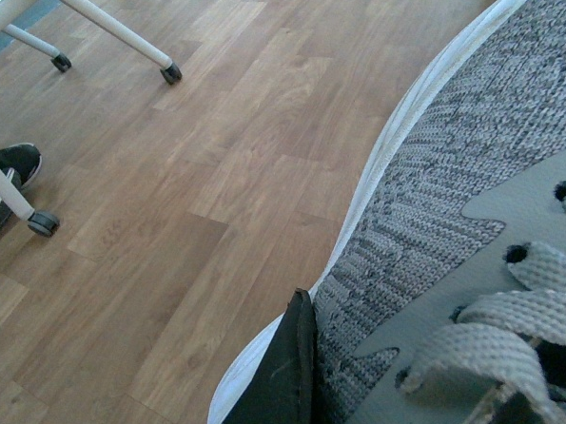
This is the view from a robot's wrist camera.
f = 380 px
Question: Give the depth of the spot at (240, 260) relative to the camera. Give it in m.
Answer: Roughly 0.65 m

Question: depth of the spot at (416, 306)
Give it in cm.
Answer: Roughly 7 cm

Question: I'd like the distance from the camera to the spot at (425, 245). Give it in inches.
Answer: Roughly 3 in

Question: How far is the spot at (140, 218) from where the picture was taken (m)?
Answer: Roughly 0.77 m

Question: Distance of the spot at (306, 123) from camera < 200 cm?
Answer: Yes

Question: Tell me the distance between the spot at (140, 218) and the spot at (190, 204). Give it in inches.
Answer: Roughly 4 in

